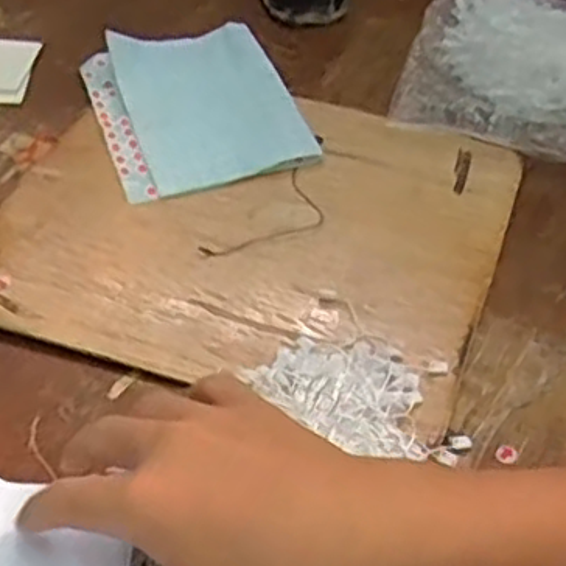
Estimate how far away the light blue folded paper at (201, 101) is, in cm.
58.6
